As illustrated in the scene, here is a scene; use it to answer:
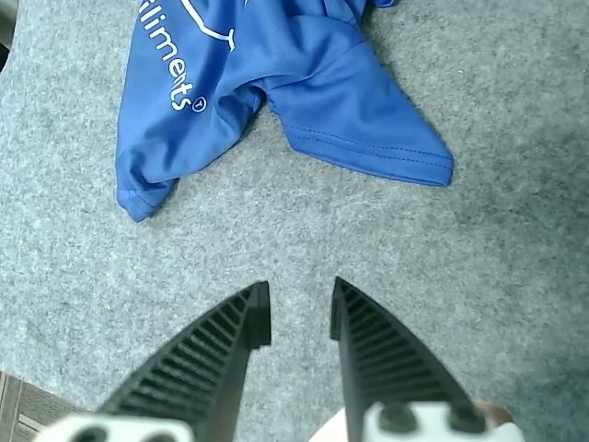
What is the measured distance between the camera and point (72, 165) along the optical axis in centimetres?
37.1

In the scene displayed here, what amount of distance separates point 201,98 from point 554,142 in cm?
23.1

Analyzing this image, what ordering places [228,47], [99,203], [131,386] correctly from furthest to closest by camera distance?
[99,203], [228,47], [131,386]

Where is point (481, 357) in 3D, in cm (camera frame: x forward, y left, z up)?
(23.4, -10.6, -7.6)

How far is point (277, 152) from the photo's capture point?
297 millimetres

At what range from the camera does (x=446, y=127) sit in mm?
257

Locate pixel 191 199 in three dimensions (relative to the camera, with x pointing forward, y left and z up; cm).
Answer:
(32.0, 7.8, 1.7)

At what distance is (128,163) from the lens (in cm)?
30.4

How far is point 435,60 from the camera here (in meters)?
0.26

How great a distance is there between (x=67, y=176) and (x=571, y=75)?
0.39m

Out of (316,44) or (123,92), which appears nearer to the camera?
(316,44)

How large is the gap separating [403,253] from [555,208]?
0.282 ft

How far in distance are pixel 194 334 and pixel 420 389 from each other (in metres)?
0.06

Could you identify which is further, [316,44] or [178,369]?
[316,44]

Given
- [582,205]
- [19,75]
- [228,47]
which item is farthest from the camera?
[19,75]

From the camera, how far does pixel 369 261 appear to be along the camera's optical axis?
265 mm

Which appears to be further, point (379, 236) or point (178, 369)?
point (379, 236)

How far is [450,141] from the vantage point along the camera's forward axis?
25.5 cm

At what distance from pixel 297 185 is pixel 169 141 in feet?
0.34

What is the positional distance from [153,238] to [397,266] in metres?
0.19

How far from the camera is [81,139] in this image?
14.54 inches

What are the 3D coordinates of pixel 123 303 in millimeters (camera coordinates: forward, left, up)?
(335, 136, -65)

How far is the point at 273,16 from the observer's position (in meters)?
0.24
